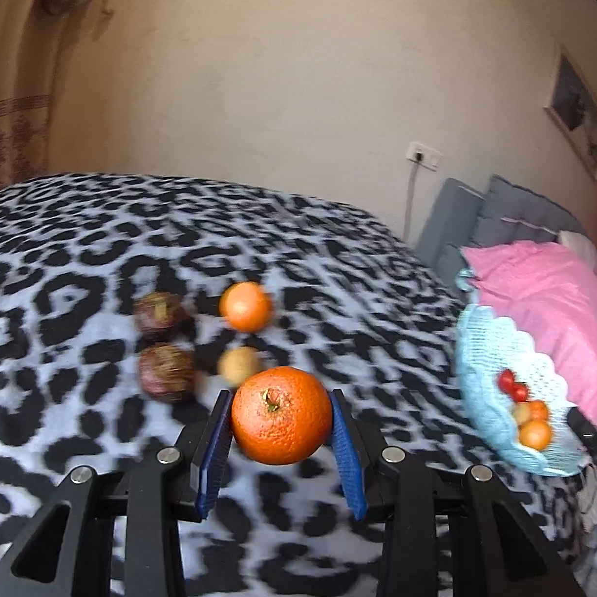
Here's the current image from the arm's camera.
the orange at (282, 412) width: 0.037 metres.
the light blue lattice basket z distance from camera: 0.299 metres.
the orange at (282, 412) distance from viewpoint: 0.098 metres.
